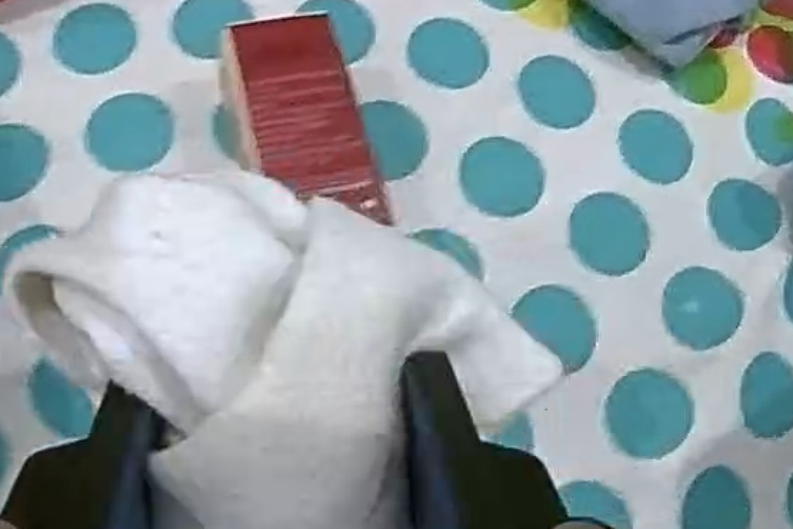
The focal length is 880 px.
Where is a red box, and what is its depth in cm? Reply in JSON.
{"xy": [305, 112], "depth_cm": 20.7}
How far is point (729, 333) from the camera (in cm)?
21.4
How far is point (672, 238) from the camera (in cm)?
22.7
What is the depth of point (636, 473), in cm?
19.6
